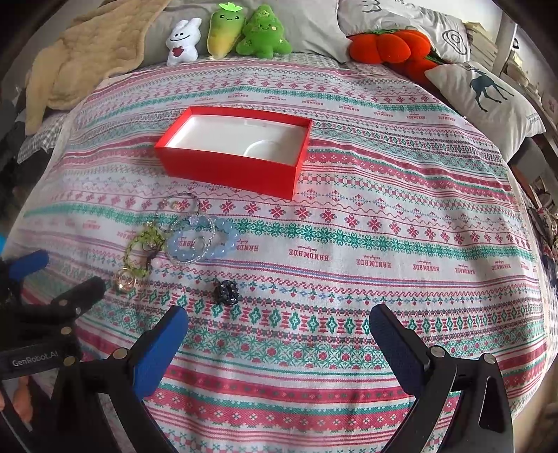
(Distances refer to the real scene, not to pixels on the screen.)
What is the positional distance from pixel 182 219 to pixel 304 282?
15.7 cm

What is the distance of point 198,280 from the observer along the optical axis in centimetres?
20.3

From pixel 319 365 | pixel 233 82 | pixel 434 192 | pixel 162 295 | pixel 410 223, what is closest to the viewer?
pixel 319 365

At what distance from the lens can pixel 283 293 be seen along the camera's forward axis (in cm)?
19.7

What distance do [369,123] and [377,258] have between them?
275mm

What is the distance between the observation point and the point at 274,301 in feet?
0.626

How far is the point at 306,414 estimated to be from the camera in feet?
0.427

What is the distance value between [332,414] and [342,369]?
44 millimetres

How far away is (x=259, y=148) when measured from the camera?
0.252m

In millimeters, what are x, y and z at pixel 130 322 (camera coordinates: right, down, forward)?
(-152, 94, 167)

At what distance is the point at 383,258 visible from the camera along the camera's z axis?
0.711 feet

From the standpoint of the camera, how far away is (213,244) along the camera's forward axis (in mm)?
219

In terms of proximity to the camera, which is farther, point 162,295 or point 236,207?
point 236,207

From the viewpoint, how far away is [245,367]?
0.149 m

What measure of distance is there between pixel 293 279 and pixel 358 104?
0.369m

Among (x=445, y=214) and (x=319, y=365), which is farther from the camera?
(x=445, y=214)

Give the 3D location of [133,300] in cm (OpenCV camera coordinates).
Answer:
(-15.5, 7.5, 18.3)

